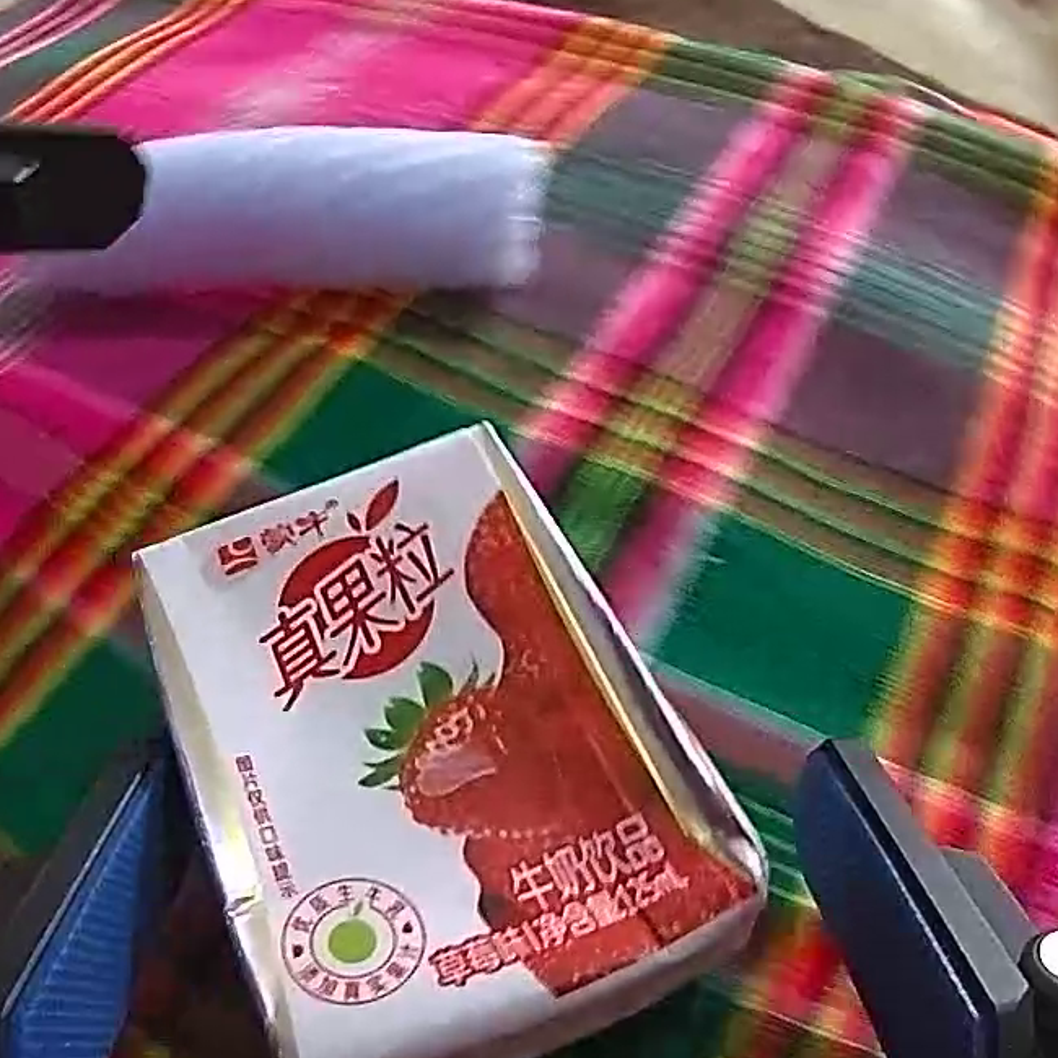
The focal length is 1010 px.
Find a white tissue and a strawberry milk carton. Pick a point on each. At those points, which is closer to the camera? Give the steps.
White tissue: at (277, 204), depth ≈ 19.6 cm
Strawberry milk carton: at (476, 843), depth ≈ 10.3 cm
Depths: 10.3 < 19.6
Closer: strawberry milk carton
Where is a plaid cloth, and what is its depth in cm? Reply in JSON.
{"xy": [928, 440], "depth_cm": 17.7}
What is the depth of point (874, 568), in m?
0.160
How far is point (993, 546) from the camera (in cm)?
16.1
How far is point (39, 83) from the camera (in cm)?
29.3
